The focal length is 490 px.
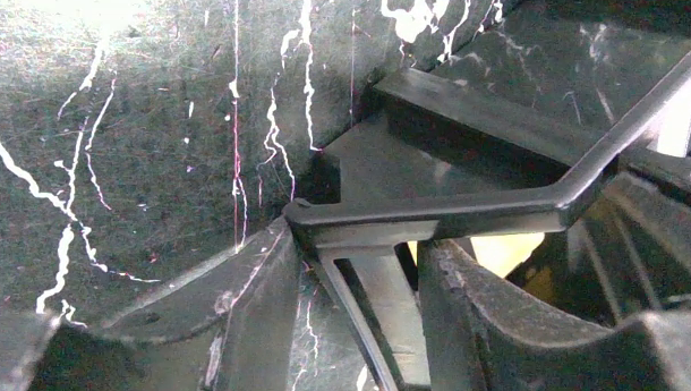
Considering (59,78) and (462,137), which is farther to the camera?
(462,137)

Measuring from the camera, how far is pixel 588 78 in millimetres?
143

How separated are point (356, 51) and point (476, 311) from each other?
96mm

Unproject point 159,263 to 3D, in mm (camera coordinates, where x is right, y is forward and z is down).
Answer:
(-52, 138, 19)

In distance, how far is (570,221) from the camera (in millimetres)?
106

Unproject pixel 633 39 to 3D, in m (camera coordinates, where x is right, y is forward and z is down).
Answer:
(0.090, 0.147, -0.049)

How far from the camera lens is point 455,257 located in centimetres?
10.9

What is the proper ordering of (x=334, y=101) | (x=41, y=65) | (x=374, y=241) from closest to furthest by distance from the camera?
(x=41, y=65) < (x=374, y=241) < (x=334, y=101)

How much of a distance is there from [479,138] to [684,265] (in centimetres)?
5.9

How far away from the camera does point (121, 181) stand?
0.401 feet

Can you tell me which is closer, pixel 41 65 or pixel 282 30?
pixel 41 65

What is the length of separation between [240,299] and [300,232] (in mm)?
42

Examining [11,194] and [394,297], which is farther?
[394,297]

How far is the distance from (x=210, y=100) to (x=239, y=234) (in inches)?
1.72

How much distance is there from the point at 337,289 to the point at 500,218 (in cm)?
5.5

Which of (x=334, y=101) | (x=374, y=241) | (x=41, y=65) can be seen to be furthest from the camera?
(x=334, y=101)

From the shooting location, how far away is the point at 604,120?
0.423 feet

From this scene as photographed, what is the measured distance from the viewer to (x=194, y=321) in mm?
74

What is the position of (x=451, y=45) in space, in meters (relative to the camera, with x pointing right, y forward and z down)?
(0.039, 0.175, -0.054)

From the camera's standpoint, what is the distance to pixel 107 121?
0.11 m

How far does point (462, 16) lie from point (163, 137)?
0.11m

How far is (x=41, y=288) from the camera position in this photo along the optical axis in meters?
0.12

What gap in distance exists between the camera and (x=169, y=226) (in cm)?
13.5
